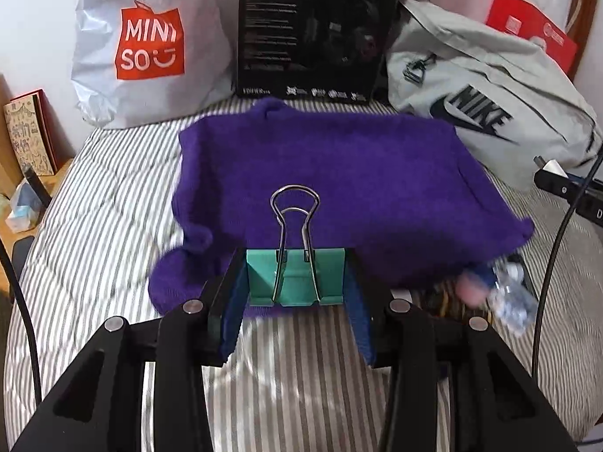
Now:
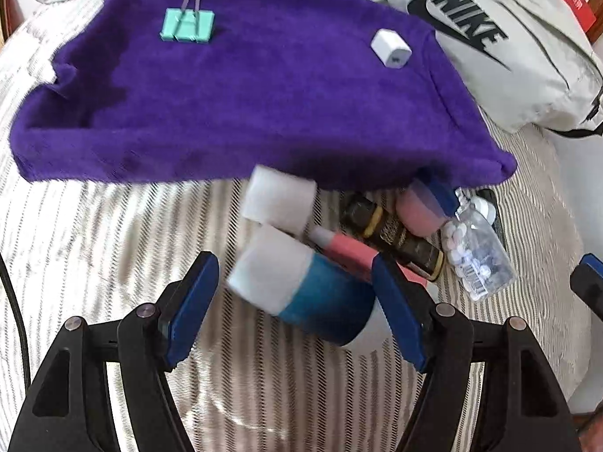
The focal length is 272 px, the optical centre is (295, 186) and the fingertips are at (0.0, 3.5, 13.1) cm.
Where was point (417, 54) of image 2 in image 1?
[446, 157]
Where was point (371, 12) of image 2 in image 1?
[404, 126]
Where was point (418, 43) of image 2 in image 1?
[446, 147]
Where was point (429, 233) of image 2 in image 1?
[480, 302]
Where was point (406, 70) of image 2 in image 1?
[441, 173]
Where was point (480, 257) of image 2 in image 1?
[517, 306]
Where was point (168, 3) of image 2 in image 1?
[243, 144]
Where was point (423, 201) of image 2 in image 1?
[472, 281]
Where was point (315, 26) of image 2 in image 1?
[366, 150]
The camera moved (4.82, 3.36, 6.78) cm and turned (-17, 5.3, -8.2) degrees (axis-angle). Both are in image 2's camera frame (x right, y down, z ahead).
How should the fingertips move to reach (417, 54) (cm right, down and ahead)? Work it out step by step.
Match in image 1: (446, 157)
Lens distortion: too large to triangulate
Depth: about 24.9 cm
Right of the camera: about 13.3 cm
Down from the camera: about -14.3 cm
From the fingertips = (right, down, depth) - fingertips = (13.3, -14.3, 24.9) - (0.0, 3.5, 13.1) = (13.3, -17.8, 11.8) cm
Between the fingers? no
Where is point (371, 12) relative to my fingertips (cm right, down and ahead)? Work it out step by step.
Match in image 1: (404, 126)
Lens distortion: too large to triangulate
Depth: about 24.2 cm
Right of the camera: about 8.3 cm
Down from the camera: about -18.8 cm
From the fingertips = (right, down, depth) - fingertips = (8.3, -18.8, 24.2) - (0.0, 3.5, 13.1) = (8.3, -22.3, 11.1) cm
Between the fingers? no
